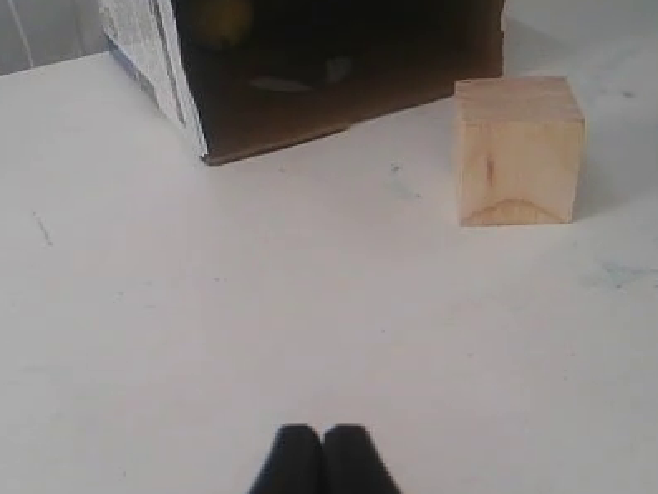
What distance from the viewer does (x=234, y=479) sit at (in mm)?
309

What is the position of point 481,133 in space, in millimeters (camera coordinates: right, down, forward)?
(77, -57, 417)

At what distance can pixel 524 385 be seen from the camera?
1.136 feet

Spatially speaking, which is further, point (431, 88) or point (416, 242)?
point (431, 88)

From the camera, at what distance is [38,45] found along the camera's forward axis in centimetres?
71.8

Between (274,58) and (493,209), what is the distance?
0.173 m

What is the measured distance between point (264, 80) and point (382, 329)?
0.210 meters

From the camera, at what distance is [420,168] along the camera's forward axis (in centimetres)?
51.3

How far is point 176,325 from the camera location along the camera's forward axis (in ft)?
1.278

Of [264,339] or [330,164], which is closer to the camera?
[264,339]

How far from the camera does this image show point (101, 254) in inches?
17.51

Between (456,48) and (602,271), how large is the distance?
23.2 cm

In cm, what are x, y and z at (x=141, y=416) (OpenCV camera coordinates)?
(-7.9, 7.1, 33.9)

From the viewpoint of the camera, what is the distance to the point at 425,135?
0.551 m

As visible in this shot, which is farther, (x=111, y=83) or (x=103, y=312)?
(x=111, y=83)

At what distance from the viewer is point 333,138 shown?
55.5 centimetres

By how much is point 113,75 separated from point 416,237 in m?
0.343

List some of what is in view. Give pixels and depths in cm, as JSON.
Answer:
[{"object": "box", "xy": [329, 20], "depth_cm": 52.7}]
